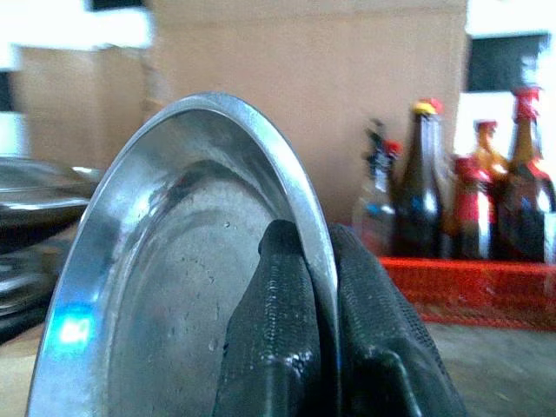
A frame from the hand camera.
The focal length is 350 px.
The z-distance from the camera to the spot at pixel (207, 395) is 133 mm.
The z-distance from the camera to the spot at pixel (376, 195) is 441 mm.
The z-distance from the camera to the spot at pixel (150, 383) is 160 mm.
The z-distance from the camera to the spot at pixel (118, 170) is 169 mm.
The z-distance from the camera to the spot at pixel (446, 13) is 558 mm.
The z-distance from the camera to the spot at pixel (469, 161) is 459 mm.
